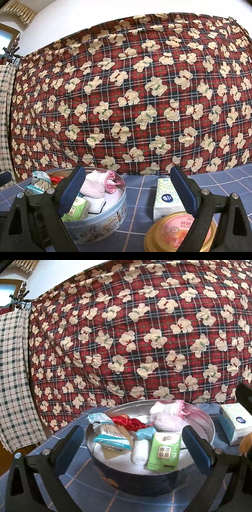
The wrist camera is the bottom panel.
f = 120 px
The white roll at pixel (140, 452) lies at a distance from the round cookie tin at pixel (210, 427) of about 15 cm.
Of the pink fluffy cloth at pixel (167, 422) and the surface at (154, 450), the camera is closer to the surface at (154, 450).
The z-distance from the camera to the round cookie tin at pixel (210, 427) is 18 cm.
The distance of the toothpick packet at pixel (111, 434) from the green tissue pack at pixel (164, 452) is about 9 cm.
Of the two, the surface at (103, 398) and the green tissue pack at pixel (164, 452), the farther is the surface at (103, 398).
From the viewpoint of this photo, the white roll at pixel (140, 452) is 19 cm away.
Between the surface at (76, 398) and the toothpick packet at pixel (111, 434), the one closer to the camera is the toothpick packet at pixel (111, 434).
